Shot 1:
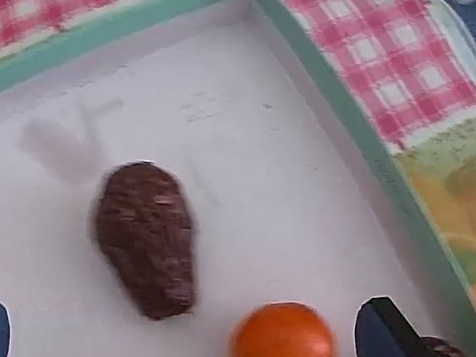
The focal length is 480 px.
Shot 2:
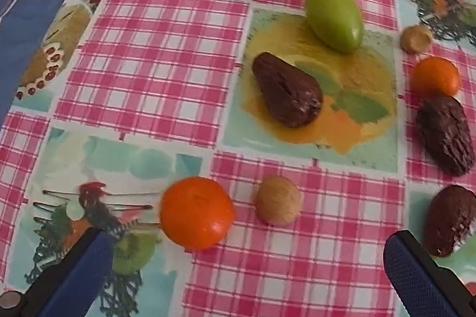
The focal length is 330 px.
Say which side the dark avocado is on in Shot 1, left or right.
left

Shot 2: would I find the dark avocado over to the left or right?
right

